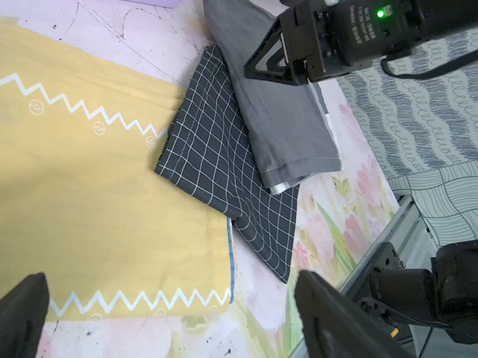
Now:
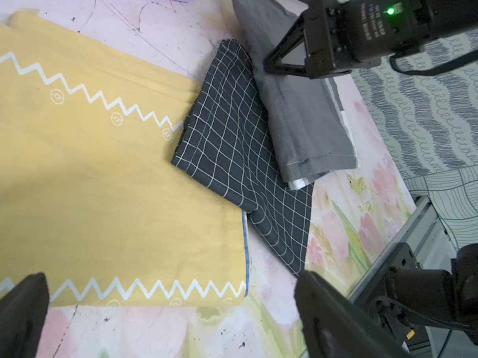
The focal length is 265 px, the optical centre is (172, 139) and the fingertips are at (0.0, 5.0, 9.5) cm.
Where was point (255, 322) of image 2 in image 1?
[240, 328]
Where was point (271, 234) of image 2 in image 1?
[256, 240]
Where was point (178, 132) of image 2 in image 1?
[162, 140]
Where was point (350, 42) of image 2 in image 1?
[340, 47]
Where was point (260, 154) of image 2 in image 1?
[246, 159]
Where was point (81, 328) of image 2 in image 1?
[63, 343]
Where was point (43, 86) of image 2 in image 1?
[22, 97]
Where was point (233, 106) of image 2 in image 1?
[218, 112]
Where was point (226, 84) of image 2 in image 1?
[211, 90]
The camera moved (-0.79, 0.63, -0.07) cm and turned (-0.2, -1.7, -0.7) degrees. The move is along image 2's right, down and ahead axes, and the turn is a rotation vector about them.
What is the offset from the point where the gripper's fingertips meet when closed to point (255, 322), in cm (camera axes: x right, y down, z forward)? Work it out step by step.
Match in image 1: (240, 328)
Lens distortion: small
Corrected for the turn = (240, 328) rotated by (0.2, 1.7, 0.7) degrees = (246, 329)
Disparity in x = 246 - 255 = -9 px, too small to triangulate
Depth by eye: about 25.0 cm
Right of the camera: about 7.8 cm
Down from the camera: about 16.2 cm
Offset = (right, down, depth) - fingertips = (7.8, 16.2, 25.0) - (0.0, 5.0, 9.5) = (7.8, 11.2, 15.5) cm
If I closed now, would that point be between the fingertips? no
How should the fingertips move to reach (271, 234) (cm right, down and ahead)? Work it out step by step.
Match in image 1: (256, 240)
Lens distortion: small
Corrected for the turn = (256, 240) rotated by (0.2, 1.7, 0.7) degrees = (263, 241)
Disparity in x = 263 - 271 = -8 px, too small to triangulate
Depth by eye: about 27.2 cm
Right of the camera: about 10.2 cm
Down from the camera: about 9.2 cm
Offset = (right, down, depth) - fingertips = (10.2, 9.2, 27.2) - (0.0, 5.0, 9.5) = (10.2, 4.2, 17.7) cm
If I closed now, would that point be between the fingertips? no
